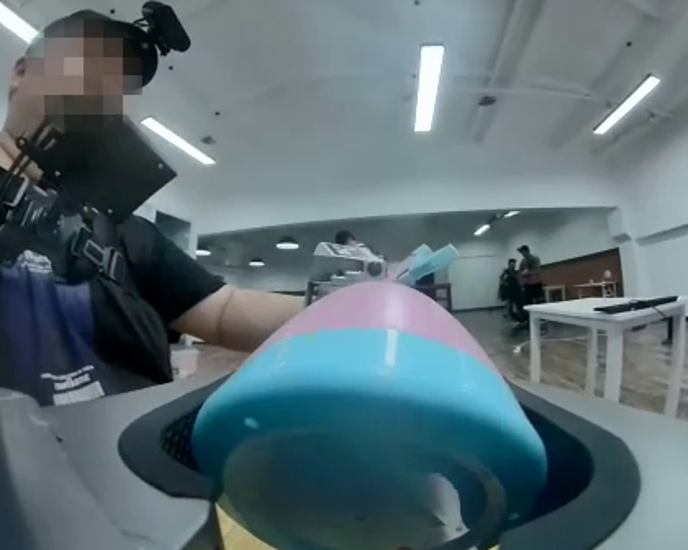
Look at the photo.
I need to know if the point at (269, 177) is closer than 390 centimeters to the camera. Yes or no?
no
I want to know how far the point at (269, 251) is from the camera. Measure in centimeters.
862.7 centimeters
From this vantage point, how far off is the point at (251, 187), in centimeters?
634.3 centimeters
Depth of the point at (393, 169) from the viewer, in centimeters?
559.0 centimeters
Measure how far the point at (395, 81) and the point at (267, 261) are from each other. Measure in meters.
6.869 meters
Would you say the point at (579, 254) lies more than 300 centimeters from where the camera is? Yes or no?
yes
